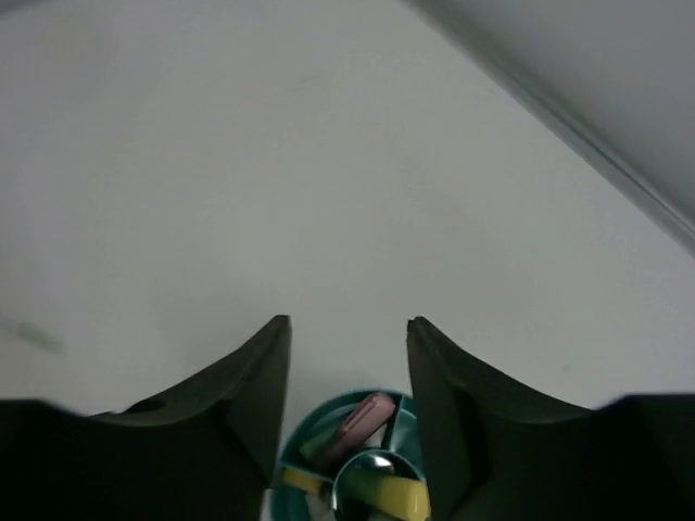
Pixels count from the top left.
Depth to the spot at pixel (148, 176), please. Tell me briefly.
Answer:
The camera is separated from the spot at pixel (148, 176) by 20.0 in.
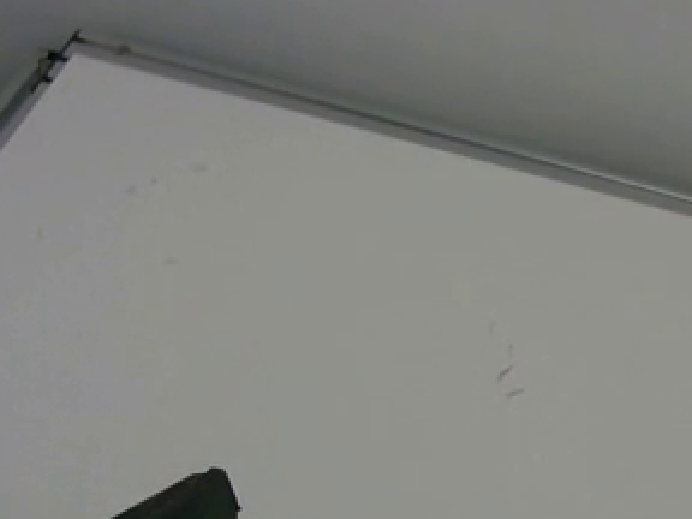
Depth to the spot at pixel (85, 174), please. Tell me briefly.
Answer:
The camera is separated from the spot at pixel (85, 174) by 26.4 in.
